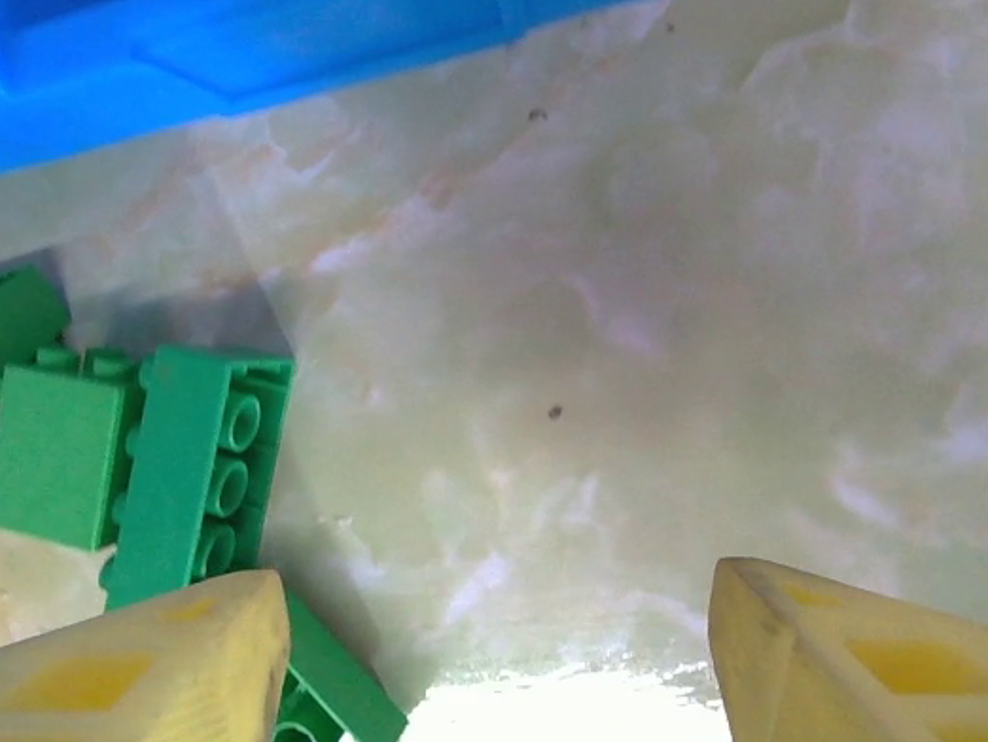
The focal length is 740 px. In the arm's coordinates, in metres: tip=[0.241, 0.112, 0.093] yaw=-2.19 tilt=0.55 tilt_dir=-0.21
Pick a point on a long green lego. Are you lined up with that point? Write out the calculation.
Long green lego: at (334, 706)
Where the gripper would land: (580, 488)
Offset right in the image ≈ -0.053 m
Offset up in the image ≈ -0.045 m
Image right, in the arm's axes = (cos(yaw), sin(yaw)) = (cos(-2.19), sin(-2.19)) = (-0.580, -0.814)
Image up, in the arm's axes = (-sin(yaw), cos(yaw)) = (0.814, -0.580)
Move = offset right * image right + offset up * image up = -0.053 * (-0.580, -0.814) + (-0.045) * (0.814, -0.580) = (-0.006, 0.069) m
Goal = tip + move = (0.241, 0.112) + (-0.006, 0.069) = (0.235, 0.181) m
Distance to move = sqrt((-0.006)^2 + 0.069^2) = 0.069 m
Lined up (within 0.02 m)? 0.069 >= 0.02, so no
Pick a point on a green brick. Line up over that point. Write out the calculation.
Green brick: at (207, 443)
Where the gripper would land: (580, 488)
Offset right in the image ≈ -0.076 m
Offset up in the image ≈ 0.013 m
Image right, in the arm's axes = (cos(yaw), sin(yaw)) = (cos(-2.19), sin(-2.19)) = (-0.580, -0.814)
Image up, in the arm's axes = (-sin(yaw), cos(yaw)) = (0.814, -0.580)
Move = offset right * image right + offset up * image up = -0.076 * (-0.580, -0.814) + 0.013 * (0.814, -0.580) = (0.055, 0.054) m
Goal = tip + move = (0.241, 0.112) + (0.055, 0.054) = (0.296, 0.166) m
Distance to move = sqrt(0.055^2 + 0.054^2) = 0.077 m
Lined up before moving (within 0.02 m)? 0.077 >= 0.02, so no
